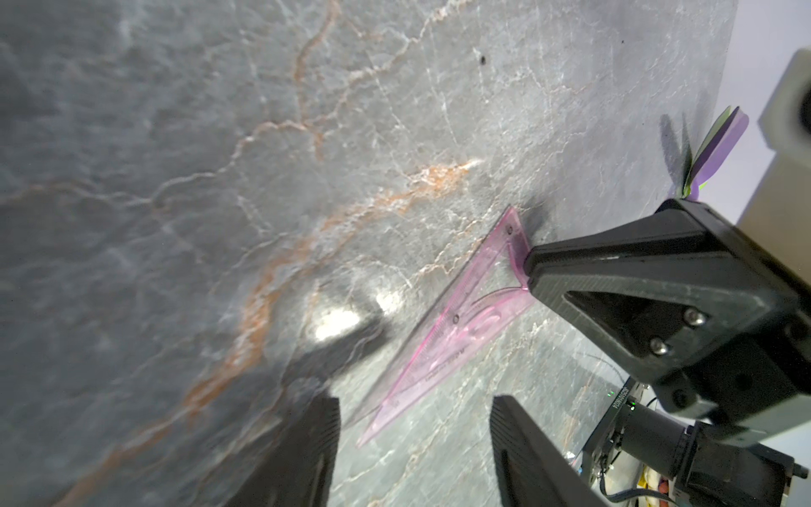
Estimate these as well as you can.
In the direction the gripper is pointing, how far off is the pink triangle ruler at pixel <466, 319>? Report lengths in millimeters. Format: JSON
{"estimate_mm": 44}
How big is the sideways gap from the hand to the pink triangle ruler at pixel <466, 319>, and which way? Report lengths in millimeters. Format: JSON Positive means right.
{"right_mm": 27}
